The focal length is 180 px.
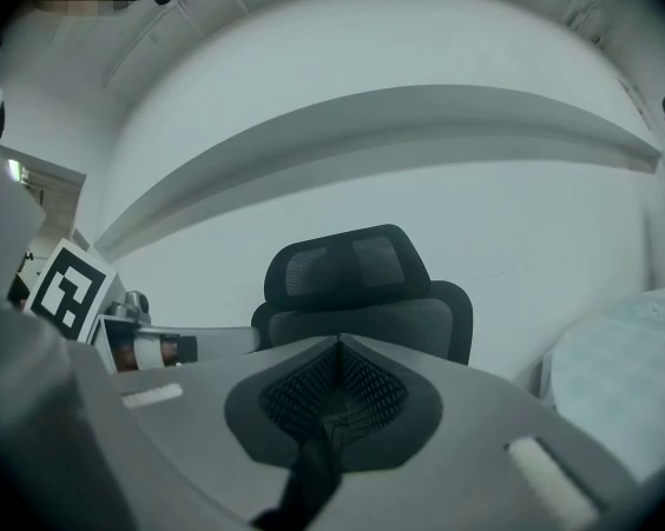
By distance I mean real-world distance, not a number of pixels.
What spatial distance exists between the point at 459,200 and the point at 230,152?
0.73m

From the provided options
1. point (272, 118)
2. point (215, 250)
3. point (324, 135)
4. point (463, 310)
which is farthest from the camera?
point (215, 250)

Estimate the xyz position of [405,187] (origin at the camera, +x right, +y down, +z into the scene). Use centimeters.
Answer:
(20.8, -22.2, 45.9)

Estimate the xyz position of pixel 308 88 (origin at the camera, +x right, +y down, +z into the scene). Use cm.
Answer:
(-7.3, -48.6, 35.9)

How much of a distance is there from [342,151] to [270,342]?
2.025 ft

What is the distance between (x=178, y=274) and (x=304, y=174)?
2.258 ft

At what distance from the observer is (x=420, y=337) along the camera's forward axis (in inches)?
14.25

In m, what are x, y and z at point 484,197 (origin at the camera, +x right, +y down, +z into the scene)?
(0.445, -0.196, 0.401)

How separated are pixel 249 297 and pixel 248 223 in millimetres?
249

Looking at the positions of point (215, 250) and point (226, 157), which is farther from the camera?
point (215, 250)

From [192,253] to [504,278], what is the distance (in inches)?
43.01

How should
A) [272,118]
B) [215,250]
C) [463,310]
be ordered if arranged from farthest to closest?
[215,250]
[272,118]
[463,310]

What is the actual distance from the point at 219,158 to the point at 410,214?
0.64 metres

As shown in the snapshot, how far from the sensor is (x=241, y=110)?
415 millimetres

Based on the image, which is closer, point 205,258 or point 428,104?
point 428,104

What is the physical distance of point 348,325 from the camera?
16.39 inches

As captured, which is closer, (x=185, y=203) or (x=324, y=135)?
(x=324, y=135)

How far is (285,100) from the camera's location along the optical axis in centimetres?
37.4

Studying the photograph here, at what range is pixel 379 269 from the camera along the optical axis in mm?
382

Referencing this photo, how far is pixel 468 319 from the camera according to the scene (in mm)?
308

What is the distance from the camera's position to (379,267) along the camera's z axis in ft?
1.25

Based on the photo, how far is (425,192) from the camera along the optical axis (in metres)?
0.45

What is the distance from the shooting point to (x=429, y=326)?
357 millimetres
